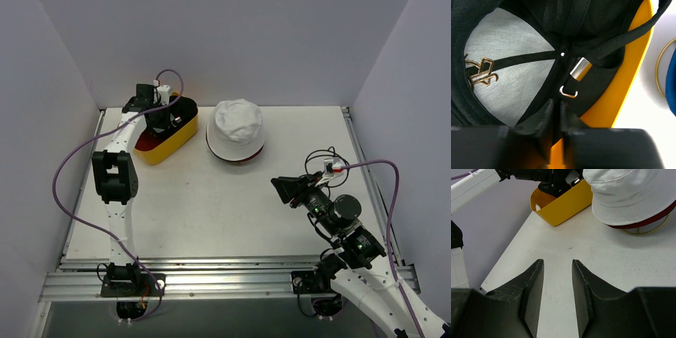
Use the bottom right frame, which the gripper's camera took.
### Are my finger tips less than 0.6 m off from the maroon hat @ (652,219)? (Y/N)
Y

